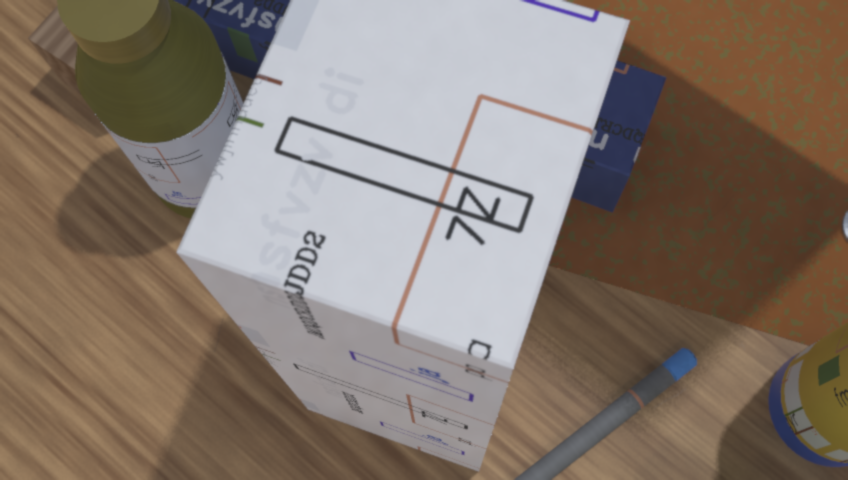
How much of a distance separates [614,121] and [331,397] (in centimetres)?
14.7

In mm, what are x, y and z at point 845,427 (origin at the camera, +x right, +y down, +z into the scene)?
(135, 60, 324)

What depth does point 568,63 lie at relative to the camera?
0.675ft

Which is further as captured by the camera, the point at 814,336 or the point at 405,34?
the point at 814,336

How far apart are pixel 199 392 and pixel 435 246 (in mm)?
221

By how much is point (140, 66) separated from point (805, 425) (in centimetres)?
25.2

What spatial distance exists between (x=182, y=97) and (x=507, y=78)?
0.151 meters

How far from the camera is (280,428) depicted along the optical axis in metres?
0.384

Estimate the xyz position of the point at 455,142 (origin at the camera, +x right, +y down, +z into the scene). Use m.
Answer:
(0.006, -0.019, 0.201)

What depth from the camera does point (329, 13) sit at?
0.211 meters

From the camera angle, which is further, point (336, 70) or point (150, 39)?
point (150, 39)

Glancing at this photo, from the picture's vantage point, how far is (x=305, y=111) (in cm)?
20.4

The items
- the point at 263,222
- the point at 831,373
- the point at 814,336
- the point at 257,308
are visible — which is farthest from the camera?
the point at 814,336

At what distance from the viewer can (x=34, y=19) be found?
441 mm

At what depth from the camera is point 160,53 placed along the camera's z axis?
0.308 m

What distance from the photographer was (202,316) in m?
0.398

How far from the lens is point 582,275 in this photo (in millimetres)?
400

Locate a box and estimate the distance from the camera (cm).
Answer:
(403, 202), 19.7 cm
